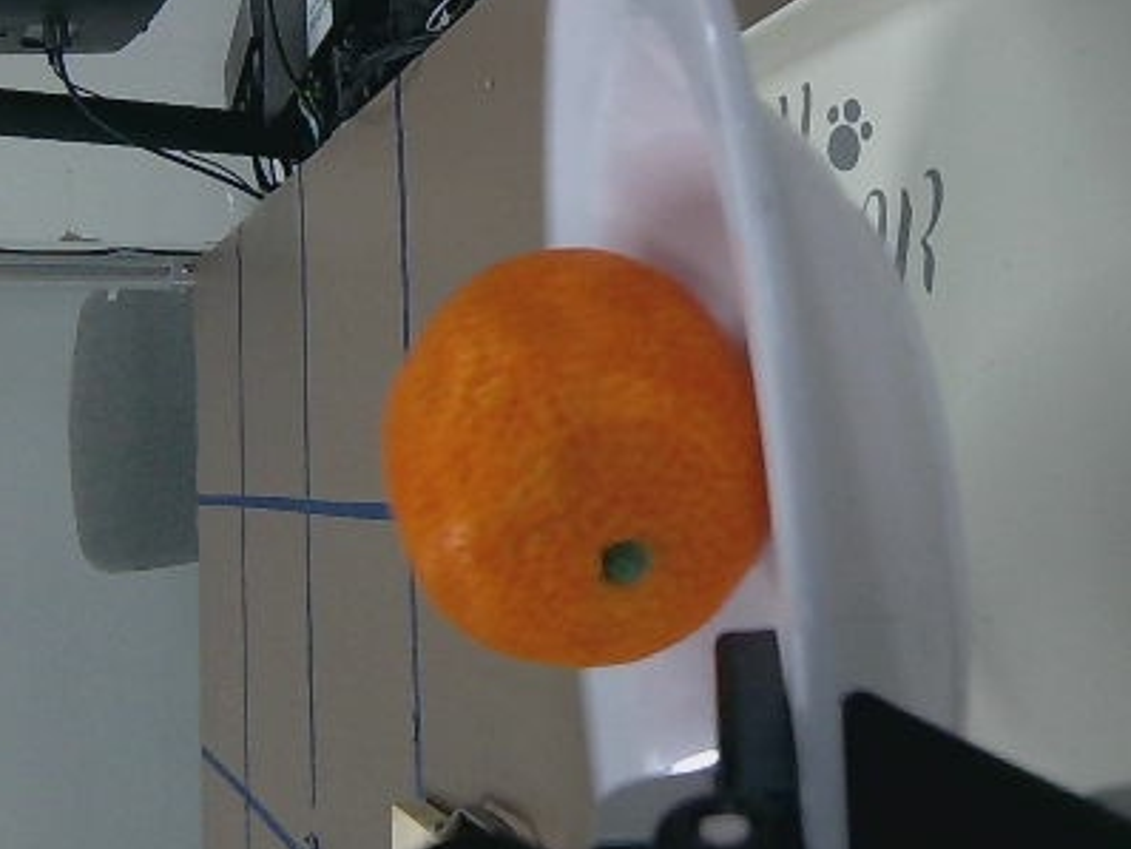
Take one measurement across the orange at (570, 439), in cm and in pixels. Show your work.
Actual span ≈ 6.5 cm
Edges: (547, 250), (598, 661)
Span in pixels = √((598 − 547)² + (661 − 250)²) = 414 px
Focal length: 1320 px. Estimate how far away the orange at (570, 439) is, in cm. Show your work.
Depth = focal length × actual span ÷ span in pixels = 1320 × 6.5 ÷ 414 = 20.7 cm
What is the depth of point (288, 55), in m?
1.037
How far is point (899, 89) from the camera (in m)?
0.335
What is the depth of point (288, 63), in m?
1.038
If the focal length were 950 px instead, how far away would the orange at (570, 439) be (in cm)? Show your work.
Depth = focal length × actual span ÷ span in pixels = 950 × 6.5 ÷ 414 = 14.9 cm
